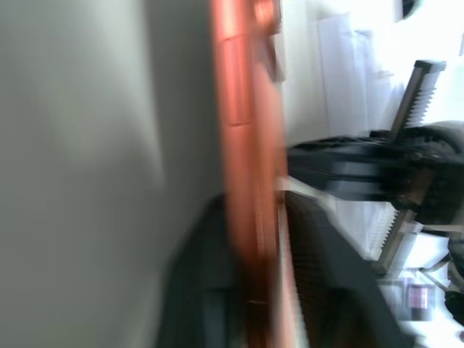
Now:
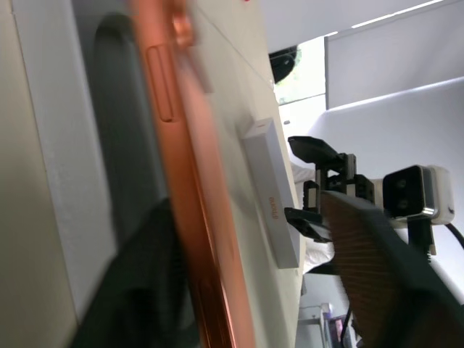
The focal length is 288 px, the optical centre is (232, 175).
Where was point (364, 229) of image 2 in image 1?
on the gripper
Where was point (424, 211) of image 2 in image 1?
out of view
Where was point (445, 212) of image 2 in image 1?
out of view
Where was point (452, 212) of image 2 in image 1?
out of view
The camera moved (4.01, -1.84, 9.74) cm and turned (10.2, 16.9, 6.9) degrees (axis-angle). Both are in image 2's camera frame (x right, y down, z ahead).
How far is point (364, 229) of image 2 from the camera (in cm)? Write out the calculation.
In image 1: it moves with the camera, so can't triangulate
Depth by eye: about 7.4 cm
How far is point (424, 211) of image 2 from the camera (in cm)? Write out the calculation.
In image 1: out of view, so can't triangulate
Depth by eye: about 22.5 cm
